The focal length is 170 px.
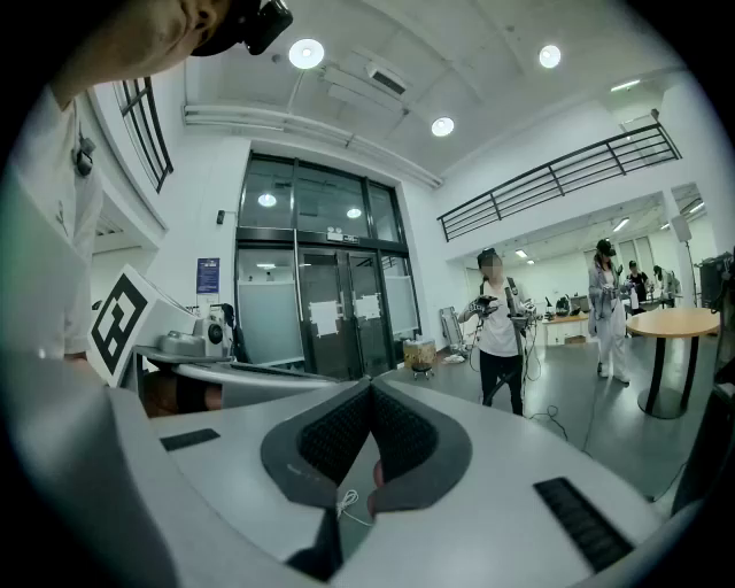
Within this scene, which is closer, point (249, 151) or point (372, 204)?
point (249, 151)

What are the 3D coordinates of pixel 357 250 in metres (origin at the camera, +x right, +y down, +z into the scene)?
(-0.249, -0.844, 3.387)

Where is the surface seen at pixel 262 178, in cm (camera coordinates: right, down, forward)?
(-201.2, -214.3, 258.1)

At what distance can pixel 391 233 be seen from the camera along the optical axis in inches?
161.22

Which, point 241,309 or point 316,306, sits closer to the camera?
point 241,309

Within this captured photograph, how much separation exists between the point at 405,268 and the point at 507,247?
2.819 m

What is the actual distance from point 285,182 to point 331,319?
9.153 feet

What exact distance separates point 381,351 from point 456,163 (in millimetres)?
5457

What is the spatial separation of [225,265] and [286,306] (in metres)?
1.051

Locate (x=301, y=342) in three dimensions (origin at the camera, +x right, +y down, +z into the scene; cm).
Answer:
(-107.7, 77.7, 255.5)

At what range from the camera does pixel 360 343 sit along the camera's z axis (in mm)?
3105

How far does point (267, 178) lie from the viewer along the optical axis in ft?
8.634

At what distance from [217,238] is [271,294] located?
3.673 ft

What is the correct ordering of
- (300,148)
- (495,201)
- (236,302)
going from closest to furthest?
(236,302) → (300,148) → (495,201)

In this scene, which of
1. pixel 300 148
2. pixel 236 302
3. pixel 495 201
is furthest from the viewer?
pixel 495 201

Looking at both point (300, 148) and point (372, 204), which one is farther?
point (372, 204)

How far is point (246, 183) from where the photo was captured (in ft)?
7.905

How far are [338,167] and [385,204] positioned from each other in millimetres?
1479

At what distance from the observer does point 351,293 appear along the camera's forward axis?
318.3 cm

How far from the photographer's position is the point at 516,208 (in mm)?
3041

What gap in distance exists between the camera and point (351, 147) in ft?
10.457

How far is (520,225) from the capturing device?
116.71 inches

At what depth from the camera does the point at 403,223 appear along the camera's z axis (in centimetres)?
417.8
